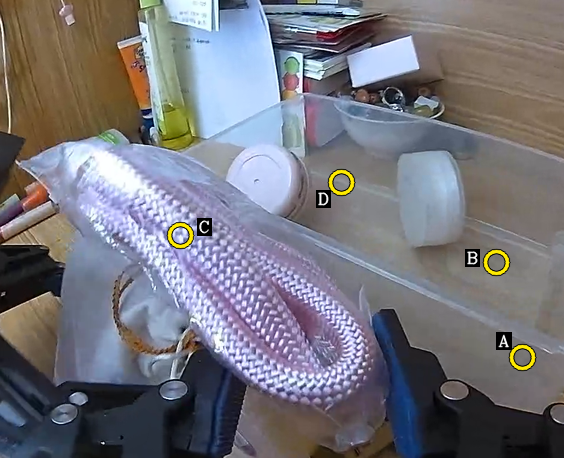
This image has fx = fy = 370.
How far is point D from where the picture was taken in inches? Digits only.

13.1

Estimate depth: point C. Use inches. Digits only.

3.9

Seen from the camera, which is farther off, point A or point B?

point B

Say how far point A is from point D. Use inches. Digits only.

9.5

